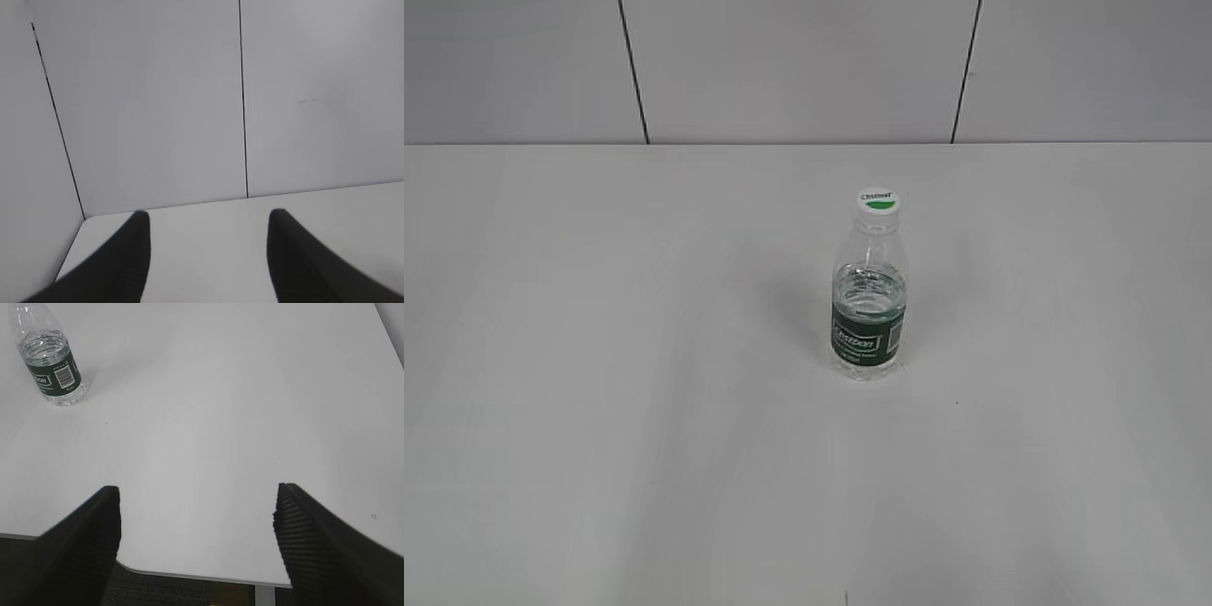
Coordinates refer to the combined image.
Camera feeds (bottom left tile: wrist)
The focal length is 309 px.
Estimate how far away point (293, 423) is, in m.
0.443
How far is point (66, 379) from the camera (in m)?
0.405
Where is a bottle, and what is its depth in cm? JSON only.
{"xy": [50, 363], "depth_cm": 37.7}
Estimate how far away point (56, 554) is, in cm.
7.4
